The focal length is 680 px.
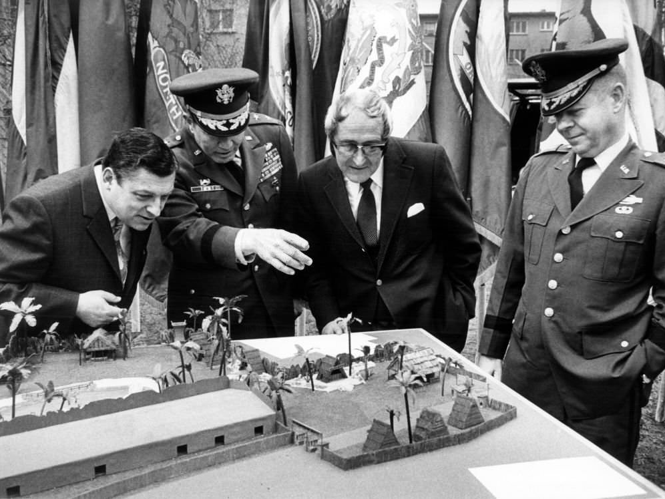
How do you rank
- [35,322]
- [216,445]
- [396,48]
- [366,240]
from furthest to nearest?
1. [396,48]
2. [366,240]
3. [35,322]
4. [216,445]

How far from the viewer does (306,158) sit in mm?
5419

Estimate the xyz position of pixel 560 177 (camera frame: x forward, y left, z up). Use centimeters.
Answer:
(341, -115, 36)

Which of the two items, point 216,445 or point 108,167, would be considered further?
point 108,167

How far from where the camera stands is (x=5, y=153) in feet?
18.4

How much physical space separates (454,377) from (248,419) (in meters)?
1.16

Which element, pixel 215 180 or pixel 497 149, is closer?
pixel 215 180

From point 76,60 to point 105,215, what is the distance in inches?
84.2

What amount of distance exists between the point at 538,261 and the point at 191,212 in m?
1.92

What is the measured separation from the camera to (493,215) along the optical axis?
547 cm

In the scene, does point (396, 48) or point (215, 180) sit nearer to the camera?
point (215, 180)

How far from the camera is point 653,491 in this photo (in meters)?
1.97

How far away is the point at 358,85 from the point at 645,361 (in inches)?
121

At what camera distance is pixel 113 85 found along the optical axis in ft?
16.8

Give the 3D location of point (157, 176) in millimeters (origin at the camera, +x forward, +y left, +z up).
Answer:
(3356, 867, 360)

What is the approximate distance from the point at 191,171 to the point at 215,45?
2581mm

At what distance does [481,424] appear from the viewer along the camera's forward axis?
2.41 meters

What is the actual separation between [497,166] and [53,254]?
134 inches

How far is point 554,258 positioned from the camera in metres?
3.27

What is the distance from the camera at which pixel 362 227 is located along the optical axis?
4042 millimetres

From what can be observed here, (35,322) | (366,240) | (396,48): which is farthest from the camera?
(396,48)

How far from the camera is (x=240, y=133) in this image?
3893 mm

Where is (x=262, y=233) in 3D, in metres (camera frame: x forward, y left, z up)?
(3.34, 0.35, 0.08)
